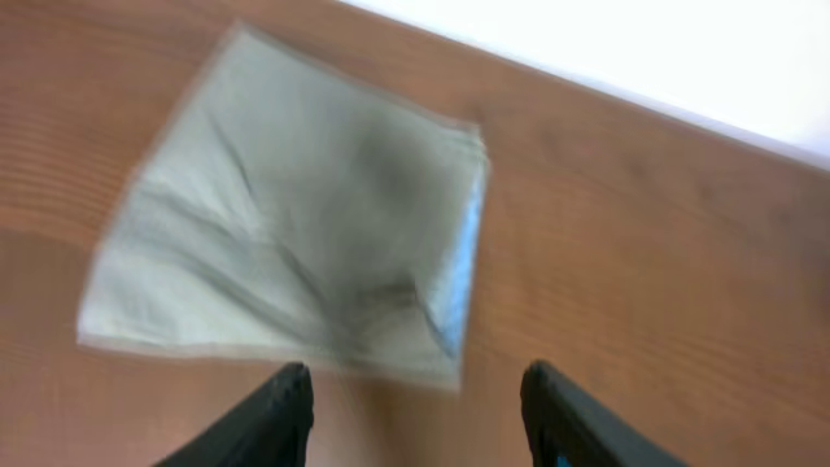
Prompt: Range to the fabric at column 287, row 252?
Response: In camera coordinates, the fabric at column 287, row 252 has a depth of 34.1 cm.

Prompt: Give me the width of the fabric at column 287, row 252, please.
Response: The real width of the fabric at column 287, row 252 is roughly 28.7 cm.

